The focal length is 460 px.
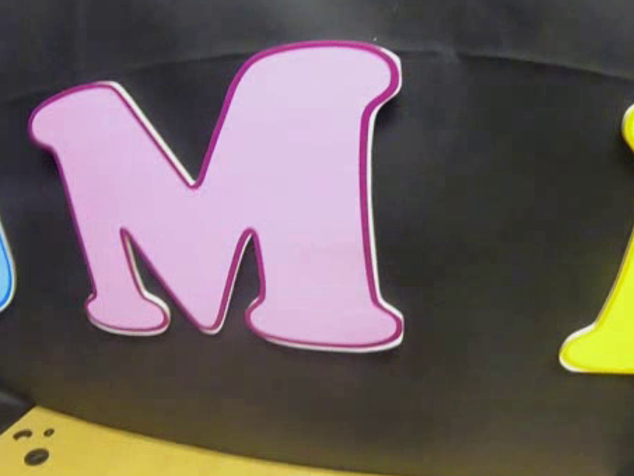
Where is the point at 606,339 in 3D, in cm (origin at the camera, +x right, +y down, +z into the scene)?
(26.0, 9.2, 33.1)

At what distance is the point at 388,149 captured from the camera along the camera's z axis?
12.60 inches

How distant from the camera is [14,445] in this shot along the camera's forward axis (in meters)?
0.629

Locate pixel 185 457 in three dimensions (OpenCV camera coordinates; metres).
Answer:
(-0.220, 0.391, 0.623)

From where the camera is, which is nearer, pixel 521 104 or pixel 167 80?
pixel 521 104

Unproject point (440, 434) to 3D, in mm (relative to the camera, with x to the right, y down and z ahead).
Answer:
(140, 248, 449)

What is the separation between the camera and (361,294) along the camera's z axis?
0.371m

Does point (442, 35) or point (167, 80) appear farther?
point (167, 80)

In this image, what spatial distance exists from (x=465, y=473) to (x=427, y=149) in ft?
1.557

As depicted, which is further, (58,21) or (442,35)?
(58,21)

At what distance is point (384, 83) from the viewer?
0.301 meters

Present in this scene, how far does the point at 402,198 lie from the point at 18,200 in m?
0.399

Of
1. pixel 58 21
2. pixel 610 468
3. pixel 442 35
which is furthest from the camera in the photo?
pixel 610 468

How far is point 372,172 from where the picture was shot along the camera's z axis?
330 millimetres

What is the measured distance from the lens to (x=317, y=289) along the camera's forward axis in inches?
14.93

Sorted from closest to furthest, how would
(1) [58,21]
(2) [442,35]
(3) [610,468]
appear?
(2) [442,35], (1) [58,21], (3) [610,468]

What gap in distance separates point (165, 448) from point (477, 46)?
0.755 meters

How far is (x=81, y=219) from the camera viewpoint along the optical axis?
404 millimetres

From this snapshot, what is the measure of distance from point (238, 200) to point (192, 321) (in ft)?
0.522

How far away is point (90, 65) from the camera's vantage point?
0.342 metres

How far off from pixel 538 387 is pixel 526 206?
0.211 meters

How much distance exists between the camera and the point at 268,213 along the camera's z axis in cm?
35.9

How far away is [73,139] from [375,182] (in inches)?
11.05
